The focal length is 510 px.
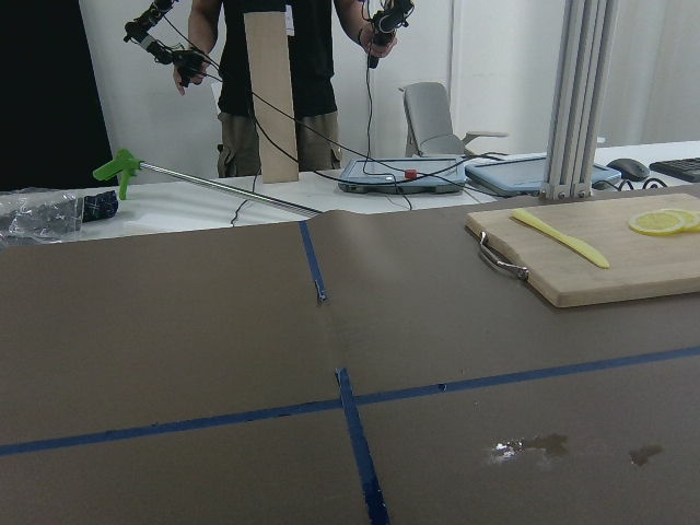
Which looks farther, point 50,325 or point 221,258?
point 221,258

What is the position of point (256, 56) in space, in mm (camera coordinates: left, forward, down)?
(217, 1174, -483)

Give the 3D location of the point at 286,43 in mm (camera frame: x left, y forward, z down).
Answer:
(149, 1174, -513)

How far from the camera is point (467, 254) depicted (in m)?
0.596

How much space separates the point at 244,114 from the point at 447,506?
1451mm

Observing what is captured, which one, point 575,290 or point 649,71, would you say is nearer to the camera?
point 575,290

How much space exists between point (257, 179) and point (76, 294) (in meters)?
0.837

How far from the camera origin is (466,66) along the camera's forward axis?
2562mm

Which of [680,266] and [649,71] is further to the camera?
[649,71]

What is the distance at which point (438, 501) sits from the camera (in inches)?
11.35

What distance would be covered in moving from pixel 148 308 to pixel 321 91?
125.4 cm

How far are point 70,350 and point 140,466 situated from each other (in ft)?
0.572

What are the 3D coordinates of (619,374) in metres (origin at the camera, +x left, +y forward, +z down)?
(-0.204, 0.384, 0.083)

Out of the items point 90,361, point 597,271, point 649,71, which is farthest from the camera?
point 649,71

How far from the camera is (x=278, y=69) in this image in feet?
3.914

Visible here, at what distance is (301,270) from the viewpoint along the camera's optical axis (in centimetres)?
57.4

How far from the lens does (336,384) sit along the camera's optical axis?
0.389 metres

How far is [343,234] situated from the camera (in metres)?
0.670

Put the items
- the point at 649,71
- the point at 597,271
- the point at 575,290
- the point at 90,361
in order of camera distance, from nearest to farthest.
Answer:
the point at 90,361 < the point at 575,290 < the point at 597,271 < the point at 649,71

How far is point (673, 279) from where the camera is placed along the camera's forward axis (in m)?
0.483

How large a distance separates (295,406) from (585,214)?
1.560 ft

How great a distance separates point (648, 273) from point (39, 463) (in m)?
0.534

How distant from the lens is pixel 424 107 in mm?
2216
